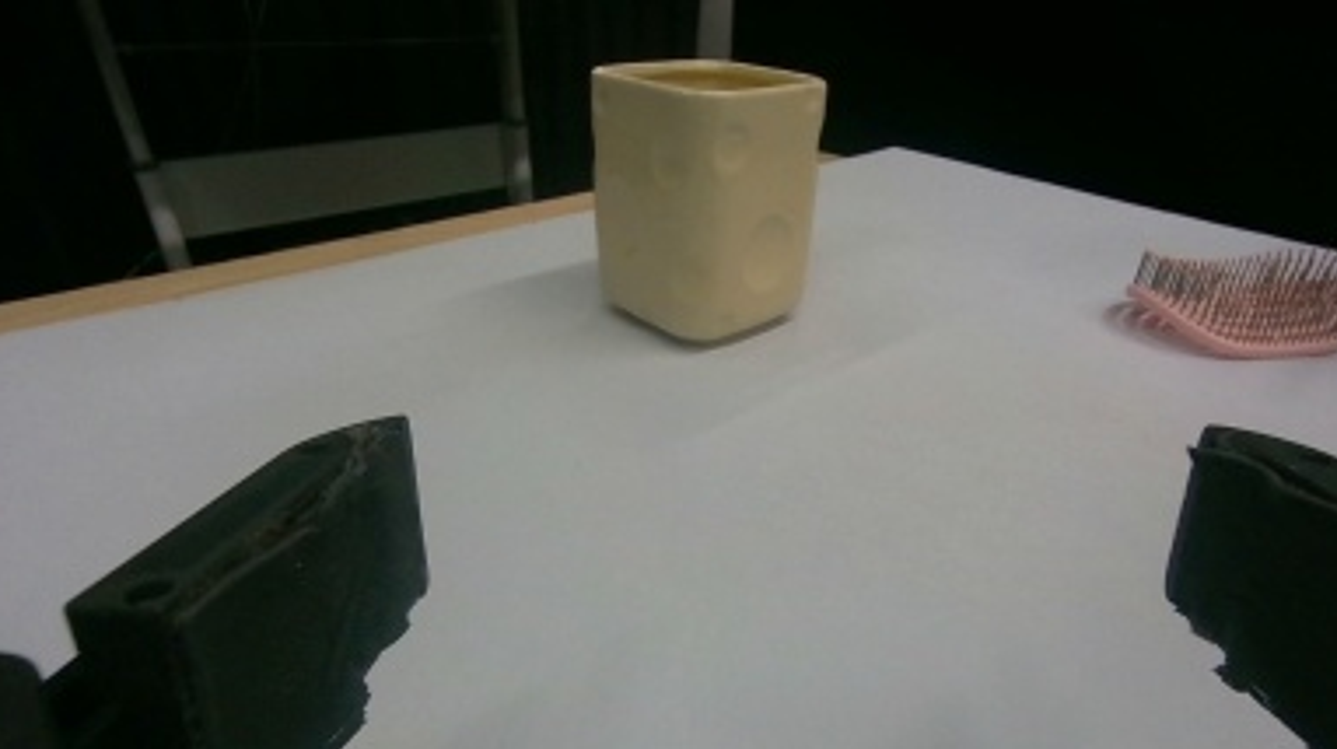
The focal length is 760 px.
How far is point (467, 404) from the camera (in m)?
0.30
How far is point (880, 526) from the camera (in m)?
0.25
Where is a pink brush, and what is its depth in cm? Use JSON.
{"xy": [1272, 306], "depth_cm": 38.5}
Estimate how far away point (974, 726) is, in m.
0.18
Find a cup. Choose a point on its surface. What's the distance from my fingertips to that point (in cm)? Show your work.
Where the fingertips would meet: at (789, 471), depth ≈ 11.4 cm
Cup: at (705, 127), depth ≈ 29.2 cm
Forward = object depth - fingertip depth = 29.2 - 11.4 = 17.8 cm
Right of the fingertips ≈ -1.7 cm
Down from the fingertips ≈ -12.0 cm
Total distance = sqrt(forward^2 + right^2 + down^2) = sqrt(17.8^2 + (-1.7)^2 + (-12.0)^2) = 21.5 cm
